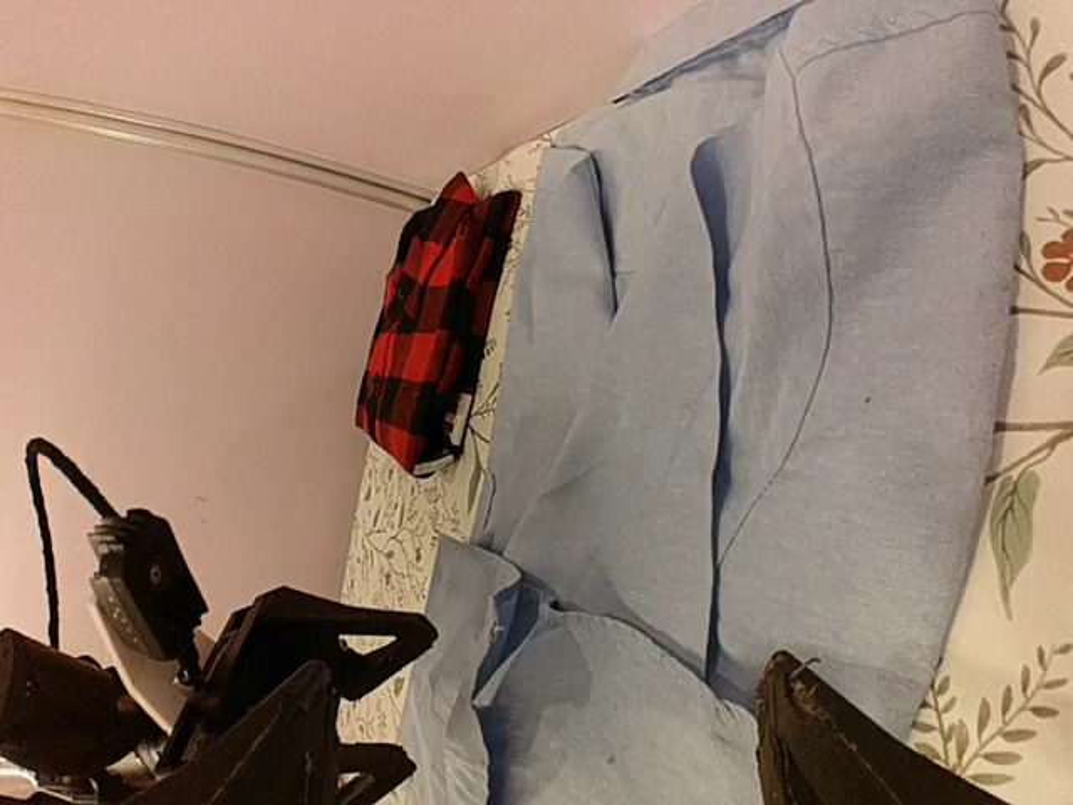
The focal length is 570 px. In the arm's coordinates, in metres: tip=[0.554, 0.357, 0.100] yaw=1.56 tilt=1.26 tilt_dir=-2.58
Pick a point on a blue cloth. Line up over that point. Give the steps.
Blue cloth: pixel (758, 342)
Spot straight below the gripper: (792, 665)
Error right in the picture ≈ 0.012 m (measured in the arm's xy plane; from this camera angle, the point appears left of the landing spot)
Error up in the picture ≈ 0.087 m
Picture right, in the arm's axes = (cos(yaw), sin(yaw)) = (cos(1.56), sin(1.56)) = (0.011, 1.000)
Picture up, in the arm's axes = (-sin(yaw), cos(yaw)) = (-1.000, 0.011)
Move = error right * picture right + error up * picture up = 0.012 * (0.011, 1.000) + 0.087 * (-1.000, 0.011) = (-0.087, 0.013) m
Goal = tip + move = (0.554, 0.357) + (-0.087, 0.013) = (0.467, 0.370) m
Length of the move = sqrt((-0.087)^2 + 0.013^2) = 0.088 m
Lined up before moving (within 0.02 m)? 0.088 >= 0.02, so no
